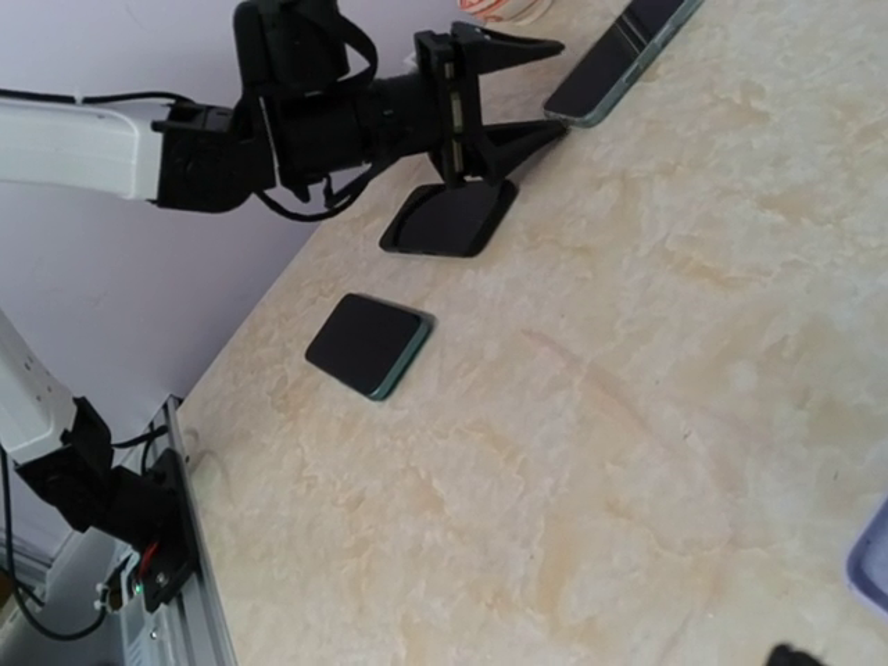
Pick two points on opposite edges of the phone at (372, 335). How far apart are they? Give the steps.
Actual span ≈ 7.2 cm
Endpoints: (342, 382), (394, 303)
Span in pixels = sqrt((394 - 342)^2 + (382 - 303)^2) = 95 px
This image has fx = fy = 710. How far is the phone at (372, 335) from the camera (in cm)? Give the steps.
Distance = focal length * actual span / span in pixels = 710 * 7.2 / 95 = 53.8 cm
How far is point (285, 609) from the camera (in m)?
0.446
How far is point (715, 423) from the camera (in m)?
0.305
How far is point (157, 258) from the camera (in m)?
0.756
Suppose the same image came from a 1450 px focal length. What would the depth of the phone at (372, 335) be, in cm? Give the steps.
Distance = focal length * actual span / span in pixels = 1450 * 7.2 / 95 = 109.9 cm
